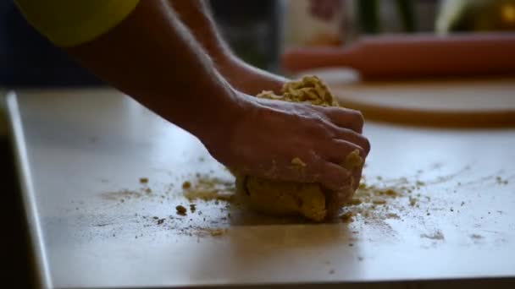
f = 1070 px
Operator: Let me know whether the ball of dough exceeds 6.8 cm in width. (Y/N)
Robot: Y.
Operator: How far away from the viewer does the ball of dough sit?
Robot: 89.6 cm.
